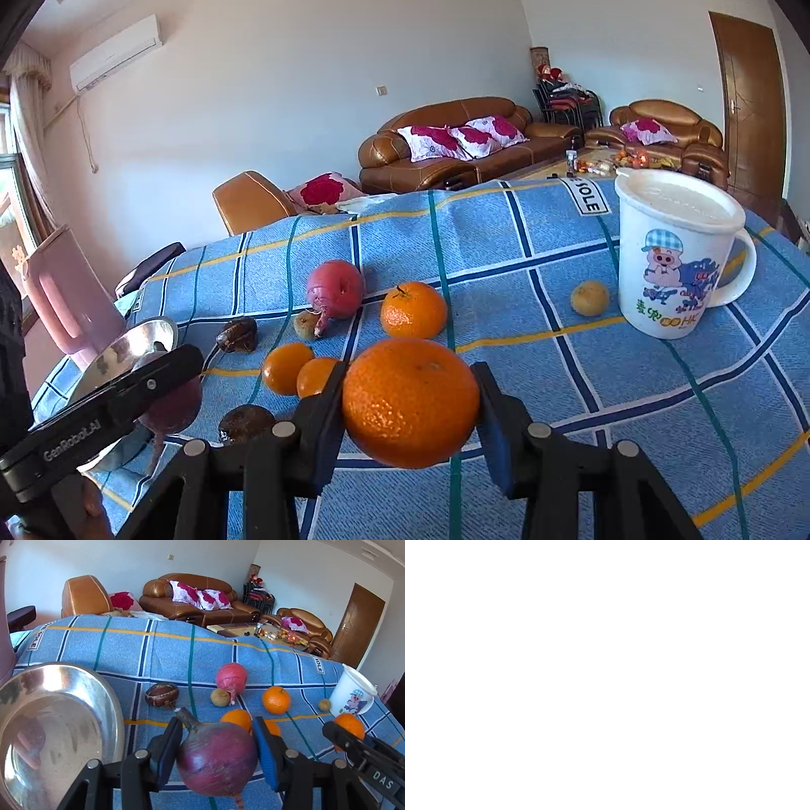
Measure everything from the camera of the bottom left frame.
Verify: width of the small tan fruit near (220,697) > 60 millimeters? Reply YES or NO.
NO
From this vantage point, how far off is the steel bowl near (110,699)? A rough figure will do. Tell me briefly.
The depth is 156 millimeters.
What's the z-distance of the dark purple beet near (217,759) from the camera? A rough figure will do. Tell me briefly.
82 millimeters or so.
